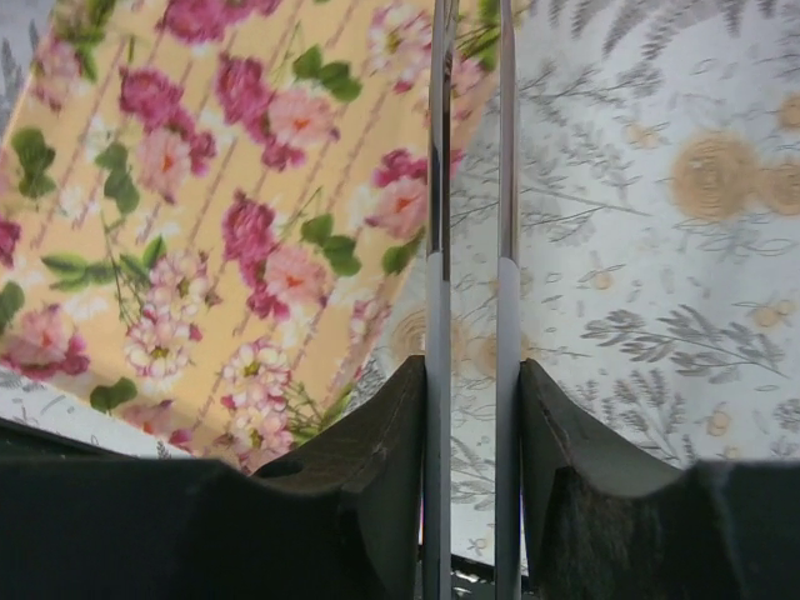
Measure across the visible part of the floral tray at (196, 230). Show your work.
Real span: about 21.0 cm
Edges: (14, 114), (407, 262)
Span in the image = sqrt((407 - 14)^2 + (262 - 114)^2) = 420 px
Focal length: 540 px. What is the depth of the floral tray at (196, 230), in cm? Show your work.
Depth = focal length * real span / span in the image = 540 * 21.0 / 420 = 27.0 cm
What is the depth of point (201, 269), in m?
0.283
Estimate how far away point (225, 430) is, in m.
0.292
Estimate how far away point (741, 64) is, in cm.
27.4
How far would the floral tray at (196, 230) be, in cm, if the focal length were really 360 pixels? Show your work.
Depth = focal length * real span / span in the image = 360 * 21.0 / 420 = 18.0 cm
